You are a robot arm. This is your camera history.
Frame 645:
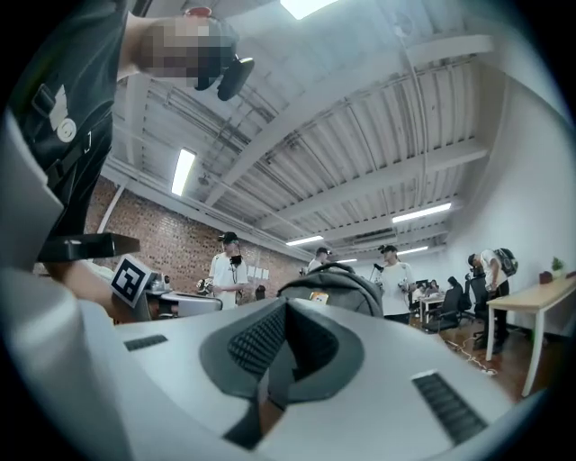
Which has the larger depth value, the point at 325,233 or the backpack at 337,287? Probably the point at 325,233.
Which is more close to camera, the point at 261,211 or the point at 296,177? the point at 296,177
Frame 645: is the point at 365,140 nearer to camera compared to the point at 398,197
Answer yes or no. Yes.
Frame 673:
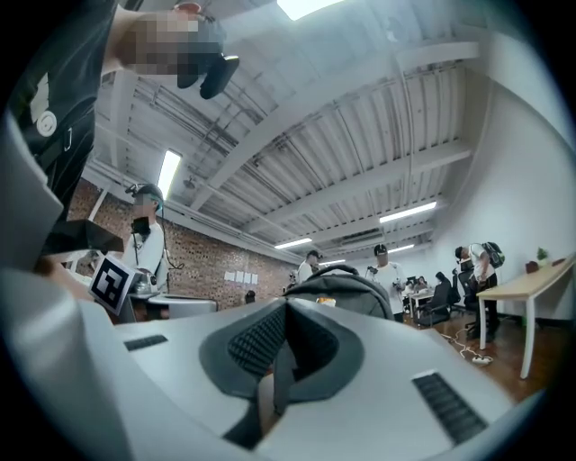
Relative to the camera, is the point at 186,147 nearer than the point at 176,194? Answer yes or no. Yes.
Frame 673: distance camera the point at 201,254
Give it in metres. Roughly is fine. The camera is 3.2 m from the point at 201,254.
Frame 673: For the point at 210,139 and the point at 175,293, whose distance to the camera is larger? That's the point at 175,293.
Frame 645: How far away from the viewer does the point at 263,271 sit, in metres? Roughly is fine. Around 4.4 m.
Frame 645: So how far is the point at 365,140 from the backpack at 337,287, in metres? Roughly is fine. Roughly 2.2 m.
